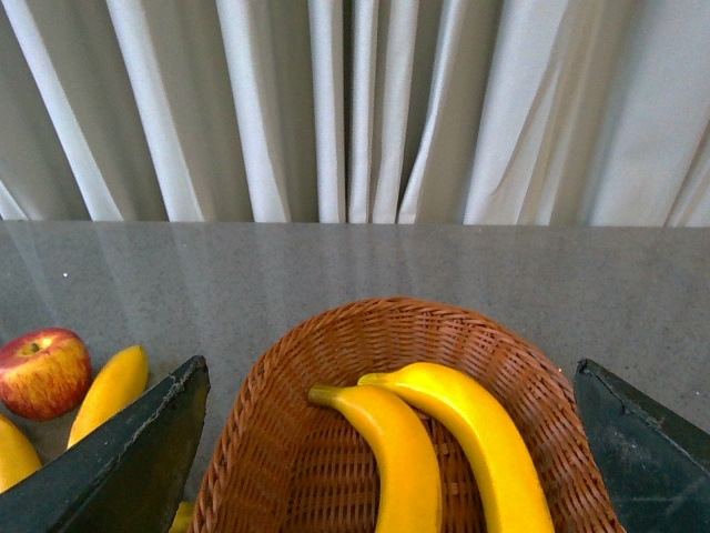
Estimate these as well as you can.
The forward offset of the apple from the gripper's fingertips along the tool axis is 19 centimeters.
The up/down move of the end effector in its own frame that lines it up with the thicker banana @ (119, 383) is 19 centimeters down.
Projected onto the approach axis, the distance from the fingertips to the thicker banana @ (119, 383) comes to 19 centimeters.
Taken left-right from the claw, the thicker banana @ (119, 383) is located 20 centimeters to the left.
